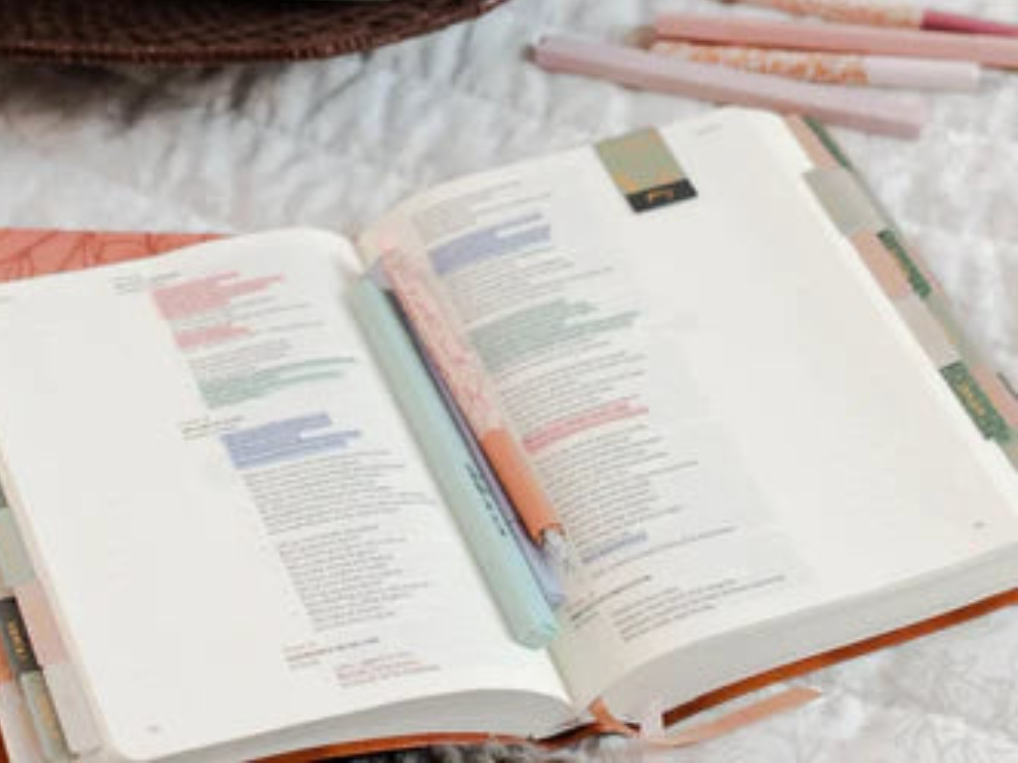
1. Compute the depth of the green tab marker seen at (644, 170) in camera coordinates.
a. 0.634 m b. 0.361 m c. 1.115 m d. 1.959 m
c.
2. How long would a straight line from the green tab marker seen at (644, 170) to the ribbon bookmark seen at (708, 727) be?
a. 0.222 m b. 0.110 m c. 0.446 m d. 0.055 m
a.
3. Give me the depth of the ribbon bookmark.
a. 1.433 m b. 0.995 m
b.
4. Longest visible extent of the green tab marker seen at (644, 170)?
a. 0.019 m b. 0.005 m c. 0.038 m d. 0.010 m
c.
